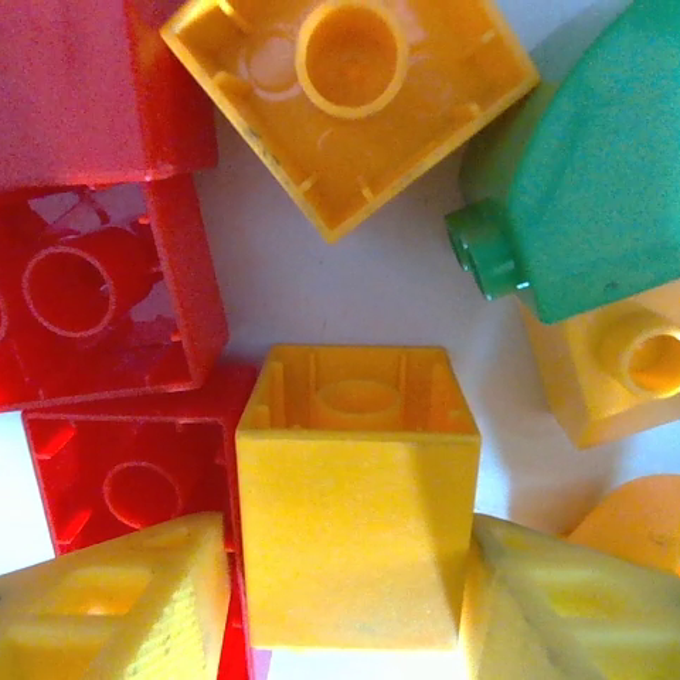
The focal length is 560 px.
(1) Sweeping your gaze from the left side of the picture, which of the yellow brick near (359, 482) or the green brick near (649, 156) would you notice earlier?
Solution: the yellow brick
(2) If someone who confuses left with right were asked to point at the object on the right here, which would they point at, the green brick near (649, 156) or the yellow brick near (359, 482)?
Solution: the yellow brick
(3) Sliding a ruler held flat across the picture from its bottom edge upward, which of the green brick near (649, 156) or the yellow brick near (359, 482) does the ruler reach first?
Solution: the yellow brick
